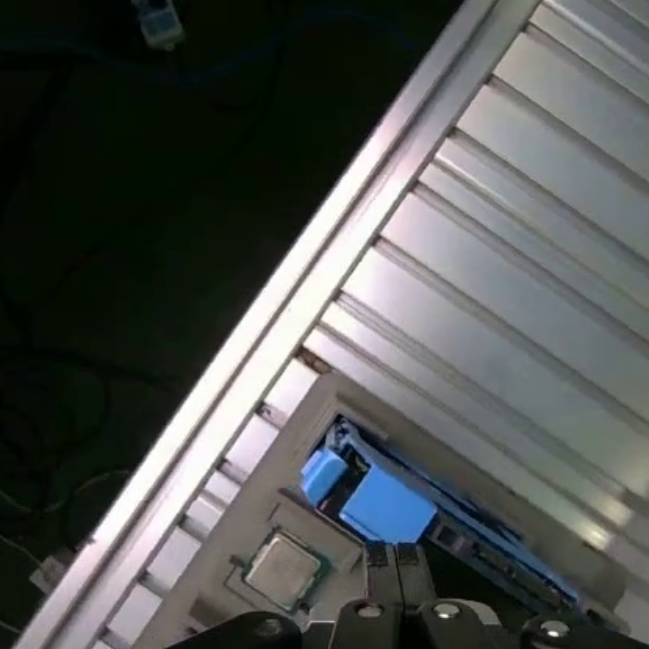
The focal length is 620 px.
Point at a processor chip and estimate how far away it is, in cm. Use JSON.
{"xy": [285, 571], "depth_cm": 34.0}
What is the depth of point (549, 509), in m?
0.36
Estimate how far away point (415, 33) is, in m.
1.23
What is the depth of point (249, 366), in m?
0.36
